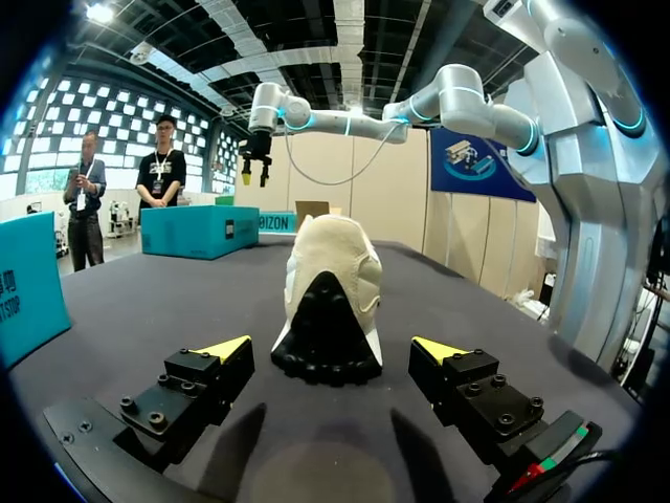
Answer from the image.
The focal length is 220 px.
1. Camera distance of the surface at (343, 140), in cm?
roughly 217.3 centimeters
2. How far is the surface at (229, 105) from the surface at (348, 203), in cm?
roughly 619.8 centimeters
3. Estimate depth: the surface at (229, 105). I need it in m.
roughly 5.251 meters
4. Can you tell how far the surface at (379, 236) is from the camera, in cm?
roughly 230.2 centimeters
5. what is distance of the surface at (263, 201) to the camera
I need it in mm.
roughly 2491 millimeters
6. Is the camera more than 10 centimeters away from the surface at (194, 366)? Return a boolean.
false
